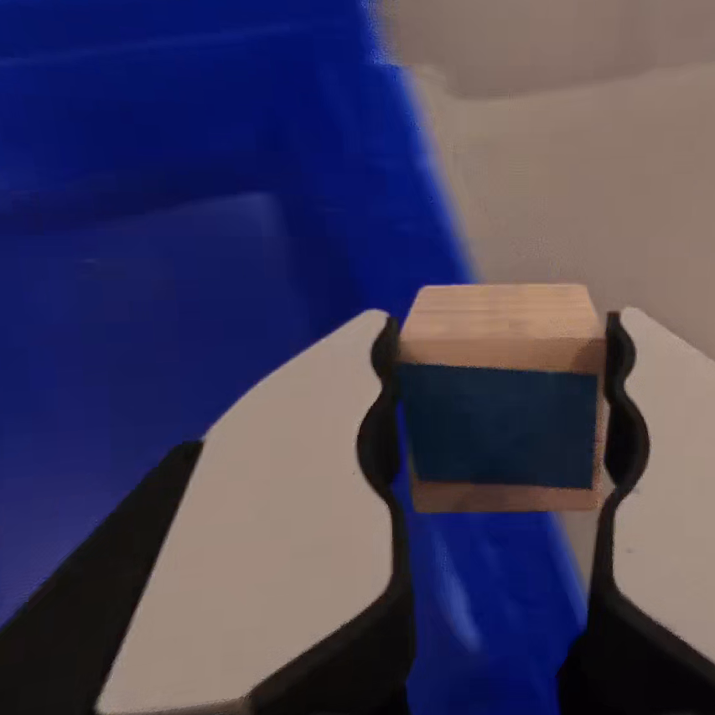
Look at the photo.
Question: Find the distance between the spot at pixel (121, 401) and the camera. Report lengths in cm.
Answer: approximately 28.4 cm

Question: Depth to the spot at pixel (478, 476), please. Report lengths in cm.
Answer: approximately 13.2 cm

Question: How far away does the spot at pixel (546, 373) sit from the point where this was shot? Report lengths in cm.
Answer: approximately 12.0 cm

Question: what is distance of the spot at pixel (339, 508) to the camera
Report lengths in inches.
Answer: approximately 3.3 in

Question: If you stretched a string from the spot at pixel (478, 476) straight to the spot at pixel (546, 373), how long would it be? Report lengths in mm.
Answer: approximately 26 mm

